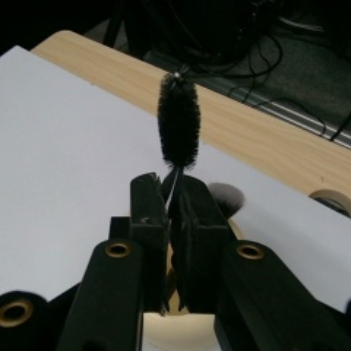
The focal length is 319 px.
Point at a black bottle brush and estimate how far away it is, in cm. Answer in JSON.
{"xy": [179, 128], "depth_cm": 9.3}
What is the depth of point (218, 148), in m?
0.396
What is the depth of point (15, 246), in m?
0.347
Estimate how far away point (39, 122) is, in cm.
44.8
